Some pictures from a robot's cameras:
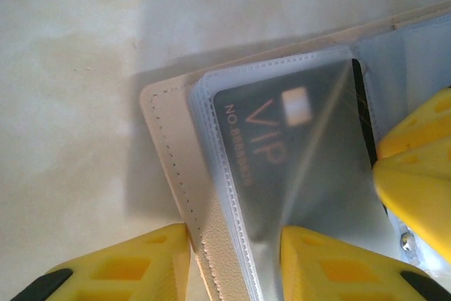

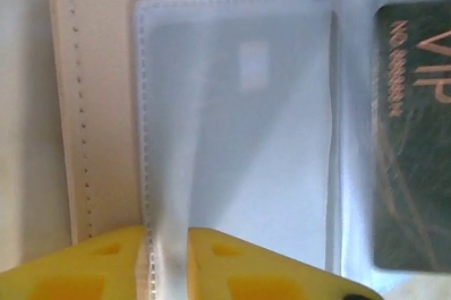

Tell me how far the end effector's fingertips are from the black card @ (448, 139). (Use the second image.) The straight-line distance between the gripper tips and the black card @ (448, 139) is 7.8 centimetres.
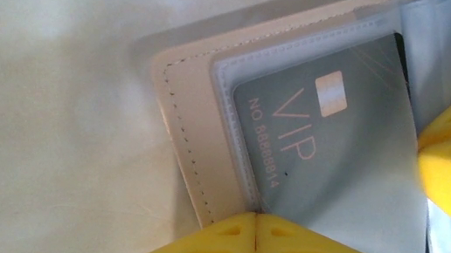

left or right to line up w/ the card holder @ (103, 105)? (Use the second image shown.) The card holder @ (103, 105) is positioned to the gripper's left.
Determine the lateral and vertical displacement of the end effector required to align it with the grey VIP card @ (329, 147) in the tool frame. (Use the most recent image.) Centering the claw on the grey VIP card @ (329, 147) means moving it 2.1 centimetres right and 1.8 centimetres up.
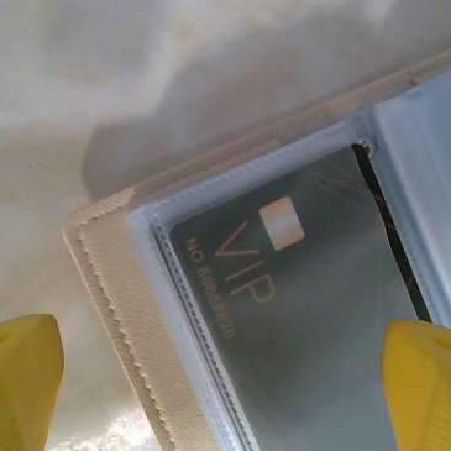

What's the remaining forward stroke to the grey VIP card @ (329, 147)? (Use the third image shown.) The approach depth from the fingertips to the grey VIP card @ (329, 147) is about 1.5 centimetres.
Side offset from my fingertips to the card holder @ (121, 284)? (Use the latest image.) The sideways correction needed to align the end effector with the card holder @ (121, 284) is 2.5 centimetres left.
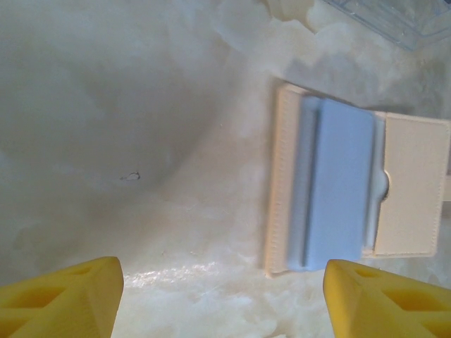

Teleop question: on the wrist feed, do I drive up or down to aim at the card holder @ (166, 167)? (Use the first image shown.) Seen from the hand camera, aiming at the card holder @ (166, 167) calls for a shift up.
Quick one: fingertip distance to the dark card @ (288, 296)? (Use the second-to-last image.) The Euclidean distance from the gripper fingertips to the dark card @ (288, 296) is 3.0 centimetres.
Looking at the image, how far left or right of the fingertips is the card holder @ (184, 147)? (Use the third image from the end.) The lateral shift required before the jaws line up with the card holder @ (184, 147) is 1.8 centimetres left.
